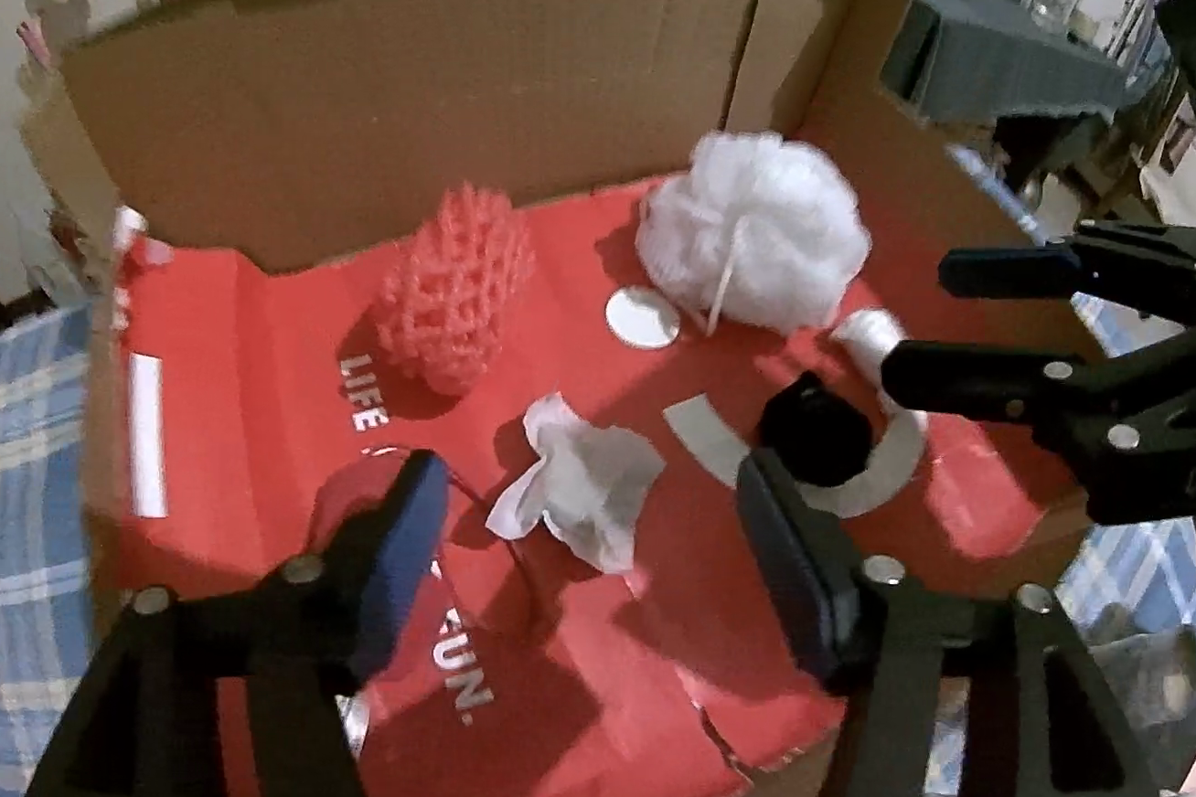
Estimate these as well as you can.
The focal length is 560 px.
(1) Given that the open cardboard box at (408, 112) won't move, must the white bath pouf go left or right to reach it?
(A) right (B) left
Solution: (B)
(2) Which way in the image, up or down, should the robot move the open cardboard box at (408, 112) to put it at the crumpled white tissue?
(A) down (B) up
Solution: (A)
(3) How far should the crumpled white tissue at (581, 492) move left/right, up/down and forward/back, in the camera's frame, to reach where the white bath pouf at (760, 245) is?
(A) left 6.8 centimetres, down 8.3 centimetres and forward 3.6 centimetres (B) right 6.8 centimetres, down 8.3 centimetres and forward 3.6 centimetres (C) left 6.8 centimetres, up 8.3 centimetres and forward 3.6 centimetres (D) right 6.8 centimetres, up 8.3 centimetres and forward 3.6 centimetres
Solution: (D)
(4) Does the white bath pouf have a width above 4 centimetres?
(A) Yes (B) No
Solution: (A)
